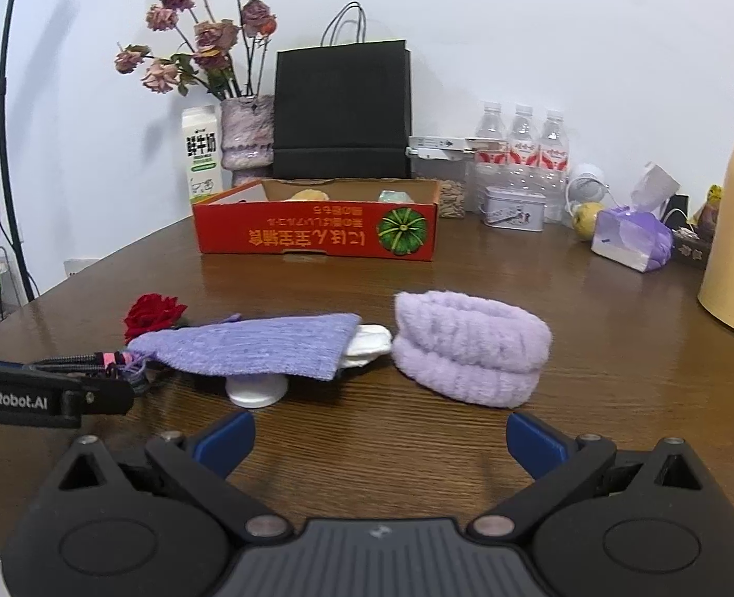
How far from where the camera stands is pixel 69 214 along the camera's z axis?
101.6cm

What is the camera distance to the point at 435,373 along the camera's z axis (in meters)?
0.233

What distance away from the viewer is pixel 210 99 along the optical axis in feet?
2.578

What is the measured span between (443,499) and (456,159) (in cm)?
57.9

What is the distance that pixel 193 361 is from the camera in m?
0.214

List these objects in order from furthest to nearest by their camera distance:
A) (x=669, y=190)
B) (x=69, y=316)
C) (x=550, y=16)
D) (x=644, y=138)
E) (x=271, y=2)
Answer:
(x=271, y=2)
(x=644, y=138)
(x=550, y=16)
(x=669, y=190)
(x=69, y=316)

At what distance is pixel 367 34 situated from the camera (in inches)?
25.95

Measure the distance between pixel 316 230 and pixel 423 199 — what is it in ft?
0.834

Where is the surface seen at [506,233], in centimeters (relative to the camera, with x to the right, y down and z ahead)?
(22.5, -10.7, 59.6)

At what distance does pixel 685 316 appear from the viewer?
33.4 cm

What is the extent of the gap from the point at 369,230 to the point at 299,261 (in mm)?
94

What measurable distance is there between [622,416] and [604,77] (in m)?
0.714

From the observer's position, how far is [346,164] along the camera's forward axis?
2.211 ft

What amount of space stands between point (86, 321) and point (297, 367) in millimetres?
299

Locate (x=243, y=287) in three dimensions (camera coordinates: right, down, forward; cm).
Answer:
(-13.4, -1.3, 40.4)

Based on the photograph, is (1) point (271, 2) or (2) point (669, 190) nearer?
(2) point (669, 190)

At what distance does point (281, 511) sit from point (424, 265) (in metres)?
0.346

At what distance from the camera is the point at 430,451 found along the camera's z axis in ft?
0.641

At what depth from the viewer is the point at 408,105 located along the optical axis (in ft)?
2.109

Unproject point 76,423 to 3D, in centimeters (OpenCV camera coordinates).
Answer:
(-12.7, 5.1, 12.6)

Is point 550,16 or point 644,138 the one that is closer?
point 550,16

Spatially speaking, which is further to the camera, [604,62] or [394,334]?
[604,62]

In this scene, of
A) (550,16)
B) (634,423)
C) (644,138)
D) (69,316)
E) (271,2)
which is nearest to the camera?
(634,423)
